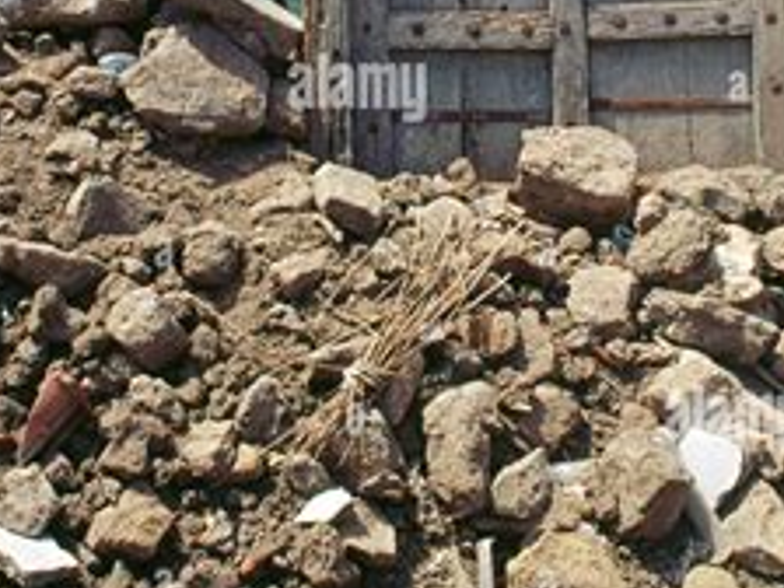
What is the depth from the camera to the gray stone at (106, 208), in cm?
359.4
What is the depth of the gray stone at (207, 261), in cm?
351.0
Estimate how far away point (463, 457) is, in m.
3.076
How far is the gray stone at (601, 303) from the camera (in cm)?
363.1
